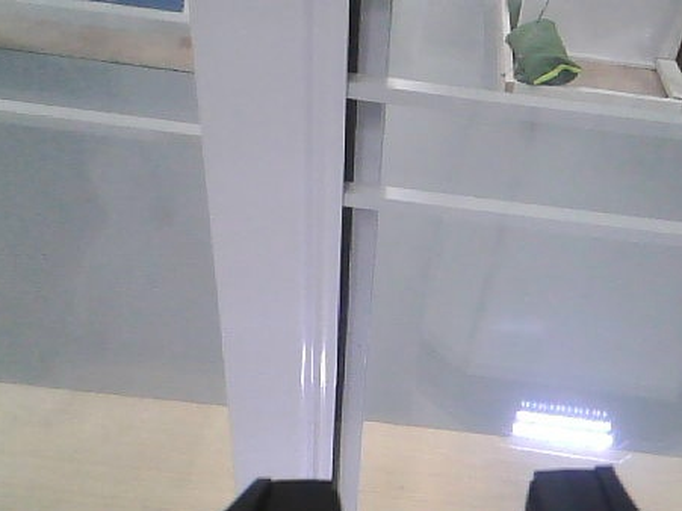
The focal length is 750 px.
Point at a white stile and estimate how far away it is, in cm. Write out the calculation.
Position in the image: (271, 227)
Edge pixels: (212, 244), (339, 244)
Size in the image = 339 - 212 = 127 px
Physical size ≈ 7.8 cm
Depth = focal length × physical size / size in the image = 750 × 7.8 / 127 = 46.1 cm
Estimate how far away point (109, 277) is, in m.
0.507
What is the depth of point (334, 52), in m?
0.377
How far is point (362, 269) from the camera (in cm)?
48.2
